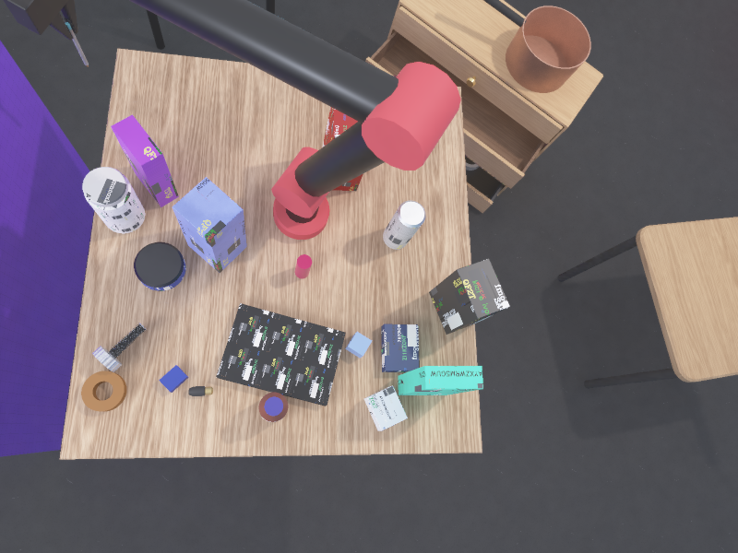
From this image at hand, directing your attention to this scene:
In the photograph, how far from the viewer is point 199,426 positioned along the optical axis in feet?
3.06

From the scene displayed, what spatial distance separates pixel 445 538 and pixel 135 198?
1325 mm

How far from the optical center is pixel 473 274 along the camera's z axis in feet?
3.02

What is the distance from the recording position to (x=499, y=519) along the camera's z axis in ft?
5.49

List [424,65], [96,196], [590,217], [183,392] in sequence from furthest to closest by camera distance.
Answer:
[590,217], [183,392], [96,196], [424,65]

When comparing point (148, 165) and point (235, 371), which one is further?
point (235, 371)

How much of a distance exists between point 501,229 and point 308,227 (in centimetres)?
109.6

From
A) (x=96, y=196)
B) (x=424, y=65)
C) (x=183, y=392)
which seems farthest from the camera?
(x=183, y=392)

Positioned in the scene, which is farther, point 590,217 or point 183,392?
point 590,217

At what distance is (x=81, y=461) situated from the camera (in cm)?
150.3

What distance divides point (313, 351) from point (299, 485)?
785mm

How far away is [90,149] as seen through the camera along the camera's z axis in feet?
5.72

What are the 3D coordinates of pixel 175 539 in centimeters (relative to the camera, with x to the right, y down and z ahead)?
(-53.8, 73.3, 149.5)

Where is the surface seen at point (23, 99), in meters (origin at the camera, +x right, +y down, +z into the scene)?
(-0.767, -0.395, 1.193)

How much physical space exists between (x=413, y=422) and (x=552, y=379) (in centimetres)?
98.9

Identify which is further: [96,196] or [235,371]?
[235,371]

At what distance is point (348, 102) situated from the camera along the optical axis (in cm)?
60.9

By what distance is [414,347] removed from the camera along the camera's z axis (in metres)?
1.01

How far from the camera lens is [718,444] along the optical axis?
1.88m

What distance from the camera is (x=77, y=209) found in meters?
1.55

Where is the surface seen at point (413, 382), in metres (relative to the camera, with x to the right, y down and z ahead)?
(0.076, 0.178, 0.907)

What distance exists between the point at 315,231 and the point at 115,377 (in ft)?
1.42

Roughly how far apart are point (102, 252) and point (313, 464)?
3.068 ft
